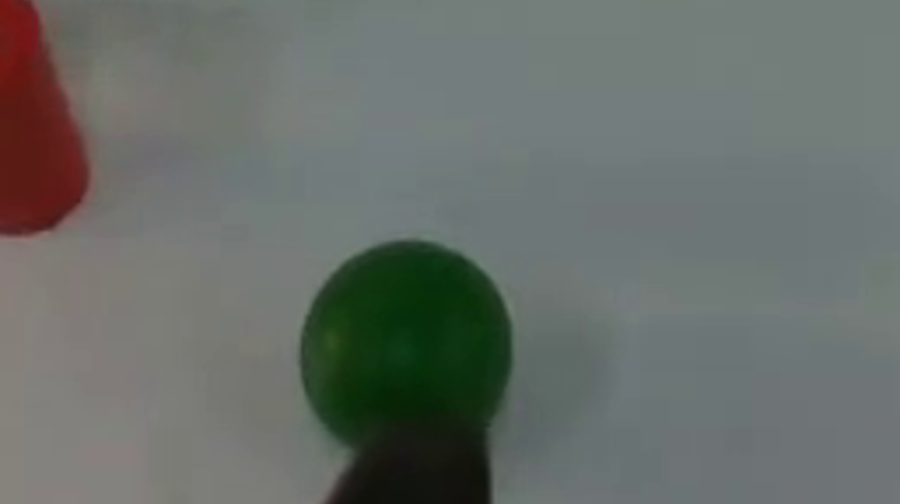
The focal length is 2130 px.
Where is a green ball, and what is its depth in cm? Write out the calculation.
Location: (404, 344)
Opposite edges: (297, 351), (514, 333)
Size in pixels = sqrt((514 - 297)**2 + (351 - 333)**2) = 218 px
Physical size ~ 4.4 cm
Depth = focal length * physical size / size in pixels = 2130 * 4.4 / 218 = 43.0 cm
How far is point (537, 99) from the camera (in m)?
0.505
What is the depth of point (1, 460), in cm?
44.6
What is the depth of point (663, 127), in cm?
50.0
